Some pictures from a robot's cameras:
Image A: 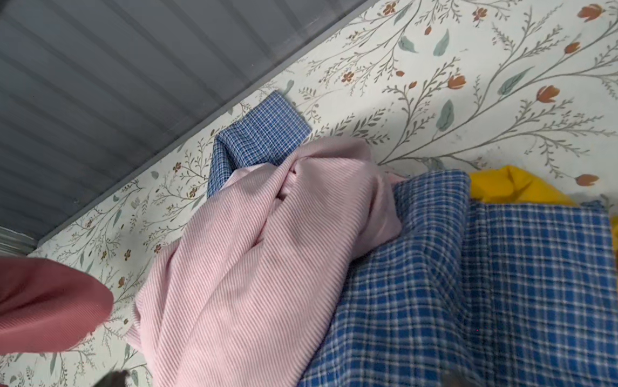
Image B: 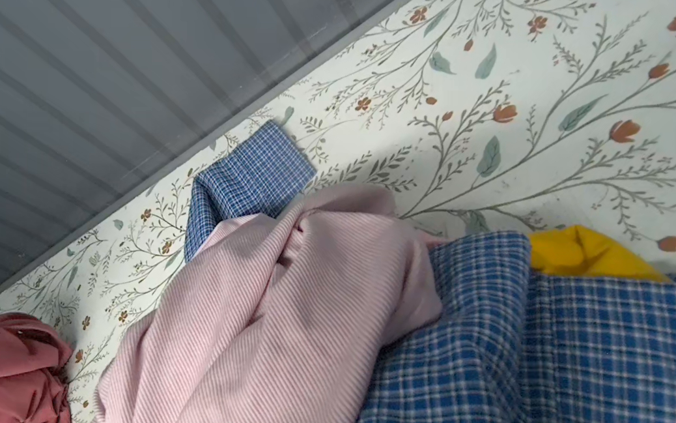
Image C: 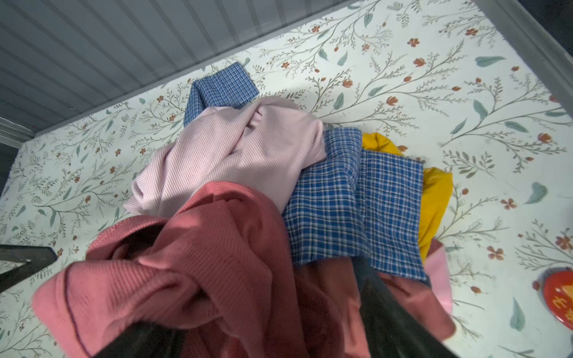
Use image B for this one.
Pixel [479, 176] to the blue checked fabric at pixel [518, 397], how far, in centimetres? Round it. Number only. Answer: 20
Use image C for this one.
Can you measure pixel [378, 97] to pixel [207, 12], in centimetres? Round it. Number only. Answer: 37
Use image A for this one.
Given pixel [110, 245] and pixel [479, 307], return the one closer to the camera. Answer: pixel [479, 307]
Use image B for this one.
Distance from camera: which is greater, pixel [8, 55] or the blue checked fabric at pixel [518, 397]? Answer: pixel [8, 55]
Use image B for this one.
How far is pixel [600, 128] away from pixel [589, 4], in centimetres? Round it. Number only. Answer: 10
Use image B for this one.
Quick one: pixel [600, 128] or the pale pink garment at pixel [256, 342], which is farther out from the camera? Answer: pixel [600, 128]
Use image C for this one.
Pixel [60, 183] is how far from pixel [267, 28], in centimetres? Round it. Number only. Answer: 59
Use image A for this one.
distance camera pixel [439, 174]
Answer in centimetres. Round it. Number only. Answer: 21
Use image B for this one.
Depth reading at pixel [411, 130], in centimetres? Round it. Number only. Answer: 39
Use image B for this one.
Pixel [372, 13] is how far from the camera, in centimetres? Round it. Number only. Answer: 51
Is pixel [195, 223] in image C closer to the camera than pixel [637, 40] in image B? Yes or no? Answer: yes
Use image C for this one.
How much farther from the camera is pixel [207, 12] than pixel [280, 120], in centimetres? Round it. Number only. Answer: 22
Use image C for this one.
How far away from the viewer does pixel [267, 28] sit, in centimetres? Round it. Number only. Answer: 45
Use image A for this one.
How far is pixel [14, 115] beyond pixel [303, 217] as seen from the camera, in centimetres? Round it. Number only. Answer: 34
